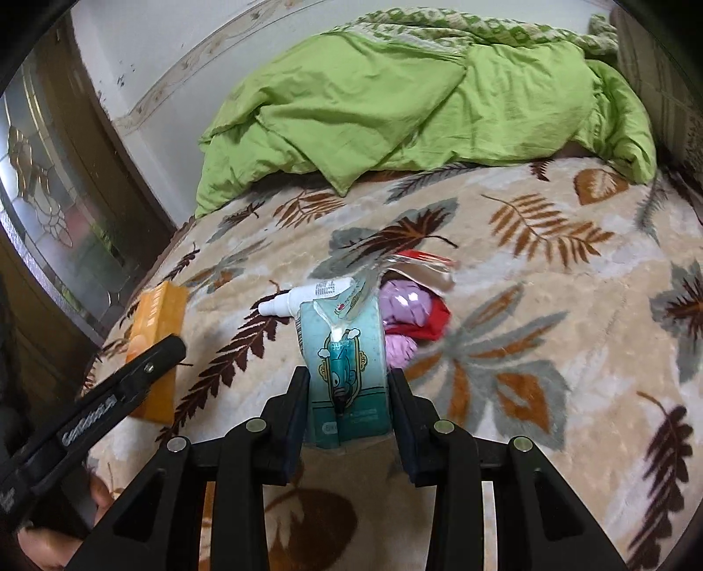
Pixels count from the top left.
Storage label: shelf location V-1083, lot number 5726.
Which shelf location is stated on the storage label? V-1083
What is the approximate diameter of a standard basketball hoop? A standard basketball hoop is approximately 46 centimetres, or 18 inches, in diameter.
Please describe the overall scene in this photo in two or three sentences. Several small items, including an orange box, a white tube-like container, a teal package and some shiny red and purple packaging, are set out on a leaf-patterned fabric. A rumpled green cover is heaped behind them against a pale wall. A door with decorative glass is visible at the left, and black gripper jaws extend into the foreground.
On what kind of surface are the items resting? A leaf-patterned fabric cover
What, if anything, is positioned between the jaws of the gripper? A teal package with a cartoon design
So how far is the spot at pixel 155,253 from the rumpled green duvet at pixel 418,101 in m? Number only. 1.006
